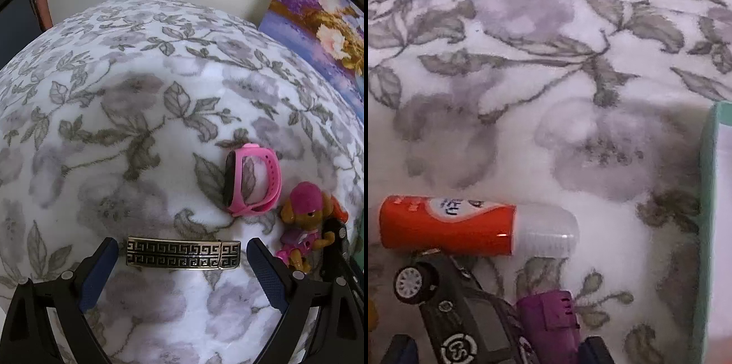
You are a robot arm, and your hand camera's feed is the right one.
the orange tube at (460, 226) width across ... 0.020m
3D distance between the orange tube at (460, 226) and the black toy car at (480, 353) ... 0.049m
the orange tube at (460, 226) overall length ... 0.076m
